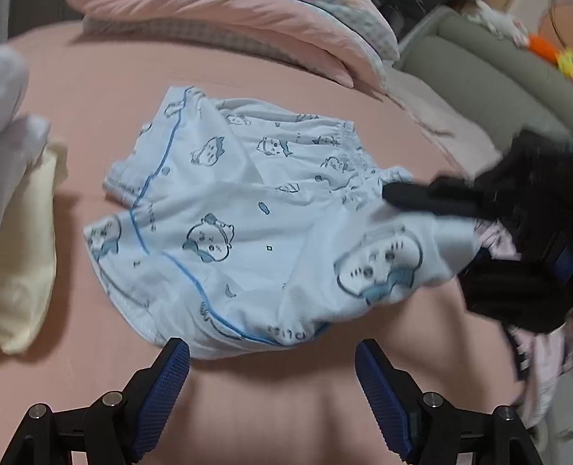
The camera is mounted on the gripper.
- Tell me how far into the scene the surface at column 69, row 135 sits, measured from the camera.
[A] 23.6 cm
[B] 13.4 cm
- [A]
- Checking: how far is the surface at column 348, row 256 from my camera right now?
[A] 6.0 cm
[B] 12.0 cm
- [B]
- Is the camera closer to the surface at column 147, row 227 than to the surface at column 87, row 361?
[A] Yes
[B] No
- [B]
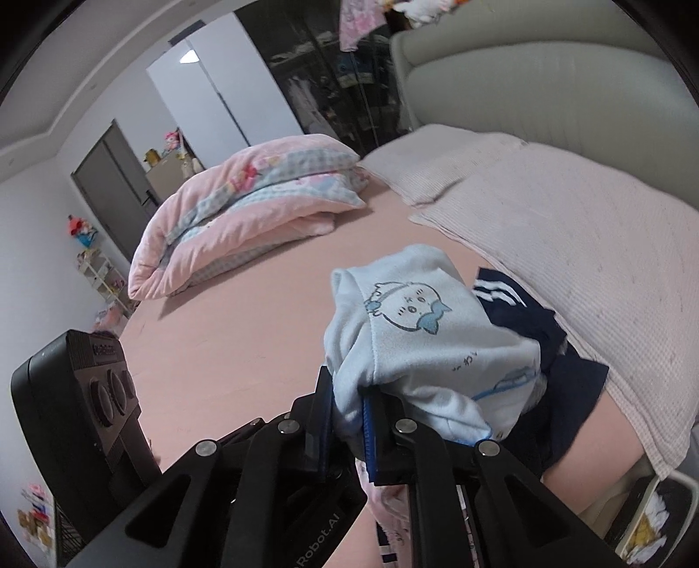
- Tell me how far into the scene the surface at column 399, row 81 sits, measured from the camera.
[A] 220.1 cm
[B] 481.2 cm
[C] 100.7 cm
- [C]
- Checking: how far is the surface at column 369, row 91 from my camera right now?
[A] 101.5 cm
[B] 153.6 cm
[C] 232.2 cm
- [B]
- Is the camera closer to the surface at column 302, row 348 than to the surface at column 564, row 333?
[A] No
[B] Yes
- [A]
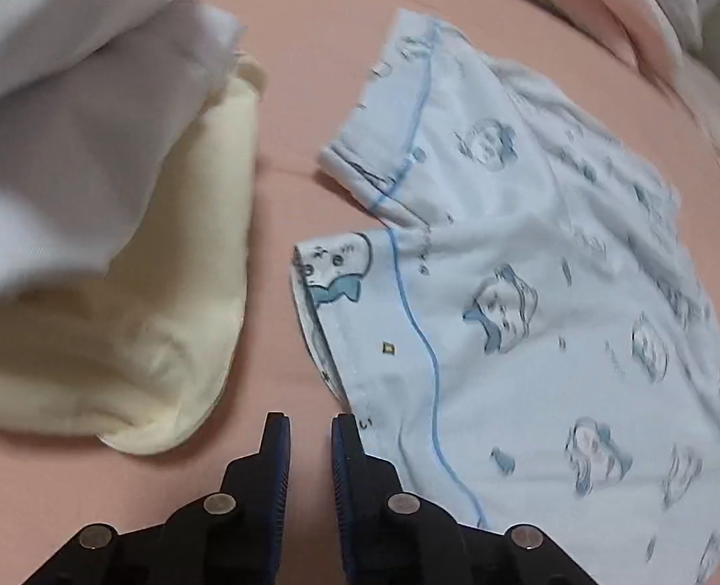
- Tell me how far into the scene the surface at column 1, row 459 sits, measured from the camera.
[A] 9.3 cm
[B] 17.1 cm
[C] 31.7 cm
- [A]
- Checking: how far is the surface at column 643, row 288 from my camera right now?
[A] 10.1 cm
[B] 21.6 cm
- [B]
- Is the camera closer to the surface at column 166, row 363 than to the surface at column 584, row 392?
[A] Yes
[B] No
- [A]
